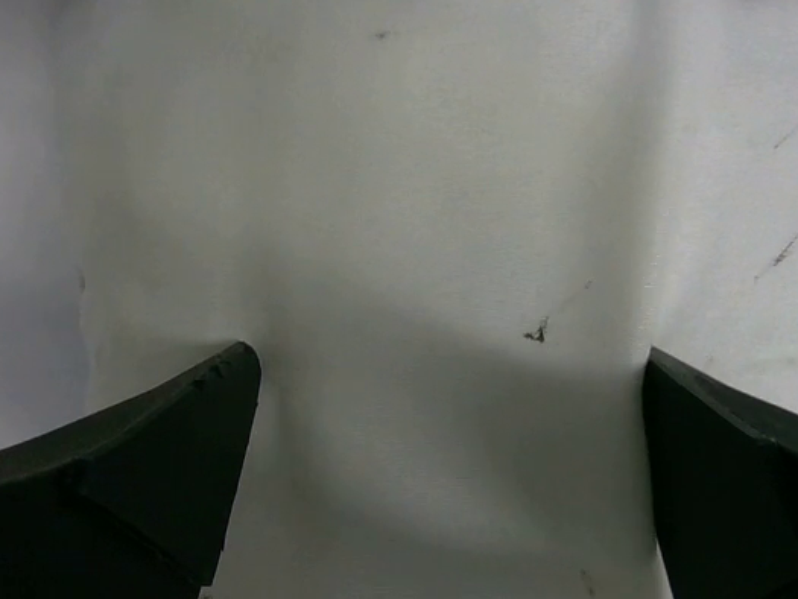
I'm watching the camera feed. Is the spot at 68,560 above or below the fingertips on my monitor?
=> Below.
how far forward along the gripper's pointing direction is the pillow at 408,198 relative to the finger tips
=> Approximately 15 millimetres.
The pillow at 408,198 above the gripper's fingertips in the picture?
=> Yes.
